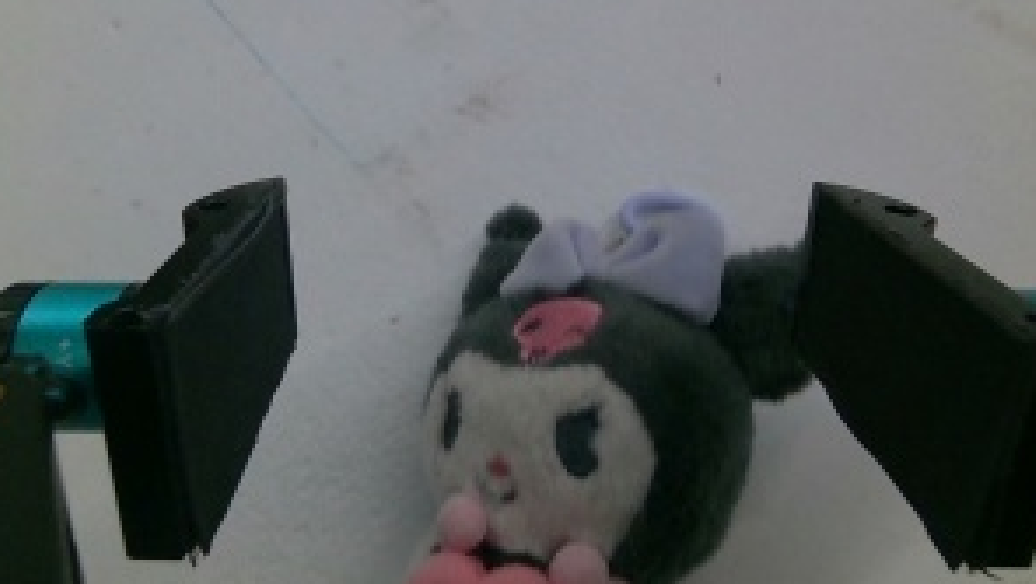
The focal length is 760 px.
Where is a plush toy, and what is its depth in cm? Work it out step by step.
Location: (617, 344)
Edges: (430, 388), (750, 428)
Span in the image = sqrt((750 - 430)^2 + (428 - 388)^2) = 322 px
True span: about 6.0 cm
Depth = focal length * true span / span in the image = 760 * 6.0 / 322 = 14.2 cm
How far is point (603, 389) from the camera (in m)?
0.132
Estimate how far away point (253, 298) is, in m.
0.090
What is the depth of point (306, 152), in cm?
24.3
